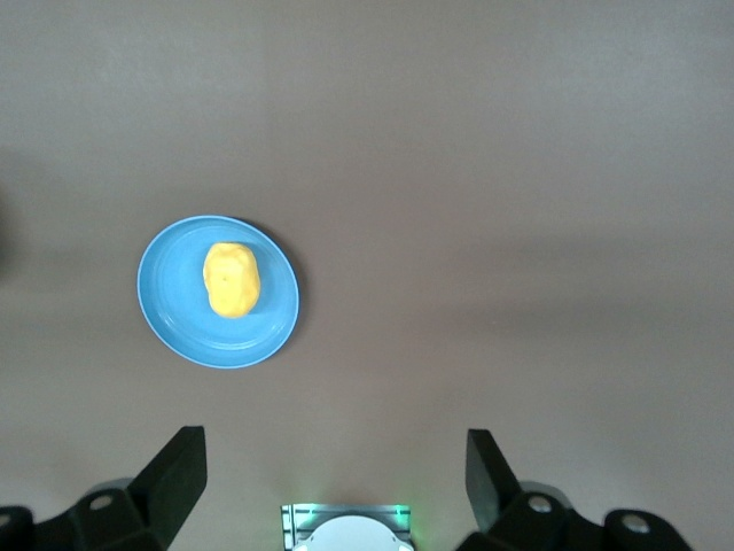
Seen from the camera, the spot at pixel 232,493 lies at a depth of 25.8in.
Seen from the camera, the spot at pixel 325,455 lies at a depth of 24.8in.
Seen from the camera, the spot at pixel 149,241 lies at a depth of 21.5in.
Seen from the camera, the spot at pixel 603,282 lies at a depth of 21.5in.
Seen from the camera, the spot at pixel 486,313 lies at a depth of 22.2in.
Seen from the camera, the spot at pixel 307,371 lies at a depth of 23.3in.
